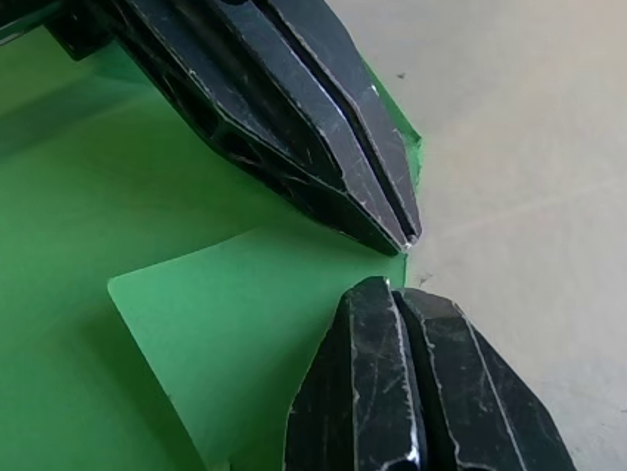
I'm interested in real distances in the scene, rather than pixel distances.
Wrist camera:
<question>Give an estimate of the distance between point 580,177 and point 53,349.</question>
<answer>106 mm.</answer>
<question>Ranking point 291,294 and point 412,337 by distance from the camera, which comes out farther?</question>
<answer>Point 291,294.</answer>
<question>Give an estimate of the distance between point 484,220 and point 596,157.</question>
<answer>31 mm.</answer>
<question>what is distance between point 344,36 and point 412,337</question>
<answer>57 mm.</answer>
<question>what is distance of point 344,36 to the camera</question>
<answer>104 mm.</answer>
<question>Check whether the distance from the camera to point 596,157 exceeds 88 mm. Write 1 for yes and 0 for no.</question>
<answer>1</answer>
